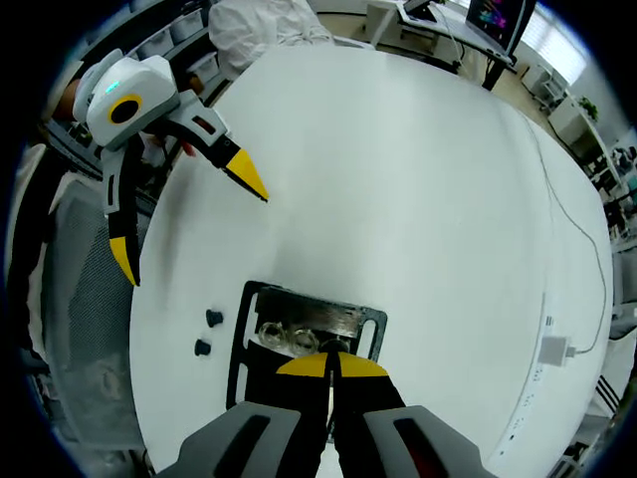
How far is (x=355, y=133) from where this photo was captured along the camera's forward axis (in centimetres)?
22.7

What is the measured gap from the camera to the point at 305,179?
214mm

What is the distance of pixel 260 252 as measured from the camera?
0.650ft

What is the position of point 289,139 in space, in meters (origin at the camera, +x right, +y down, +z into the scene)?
(-0.049, -0.137, 0.227)

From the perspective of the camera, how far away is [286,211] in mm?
206

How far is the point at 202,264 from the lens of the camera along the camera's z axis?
19.6 cm

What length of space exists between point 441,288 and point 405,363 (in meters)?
0.082

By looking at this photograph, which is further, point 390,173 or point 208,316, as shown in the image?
point 390,173

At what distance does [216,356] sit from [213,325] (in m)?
0.037

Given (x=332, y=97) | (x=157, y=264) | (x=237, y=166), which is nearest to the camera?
(x=237, y=166)

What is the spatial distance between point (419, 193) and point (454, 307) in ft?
0.413

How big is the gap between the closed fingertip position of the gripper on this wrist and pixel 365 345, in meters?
0.062

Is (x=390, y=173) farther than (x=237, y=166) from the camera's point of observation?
Yes

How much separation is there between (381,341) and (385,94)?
33.2 centimetres

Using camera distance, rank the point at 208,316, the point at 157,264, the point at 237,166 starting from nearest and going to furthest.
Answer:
the point at 237,166, the point at 208,316, the point at 157,264

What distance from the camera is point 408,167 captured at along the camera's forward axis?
21.6 cm

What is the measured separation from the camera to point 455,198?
0.208 meters

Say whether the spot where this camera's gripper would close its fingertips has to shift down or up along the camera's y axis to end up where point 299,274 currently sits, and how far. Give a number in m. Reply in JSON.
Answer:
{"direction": "up", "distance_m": 0.042}

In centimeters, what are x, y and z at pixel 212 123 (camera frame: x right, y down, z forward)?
(-9.5, -10.4, 12.8)

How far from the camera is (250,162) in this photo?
149mm

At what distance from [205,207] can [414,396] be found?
1.006 feet

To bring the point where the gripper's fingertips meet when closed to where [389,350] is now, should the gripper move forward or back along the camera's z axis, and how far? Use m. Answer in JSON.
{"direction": "forward", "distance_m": 0.051}

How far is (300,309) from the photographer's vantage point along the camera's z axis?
0.145 meters

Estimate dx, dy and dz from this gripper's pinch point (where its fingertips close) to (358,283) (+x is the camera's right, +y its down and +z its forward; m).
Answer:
(0.023, -0.034, 0.065)

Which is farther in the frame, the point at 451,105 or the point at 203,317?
the point at 451,105

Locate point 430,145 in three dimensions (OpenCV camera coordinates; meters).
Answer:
(0.130, -0.137, 0.224)
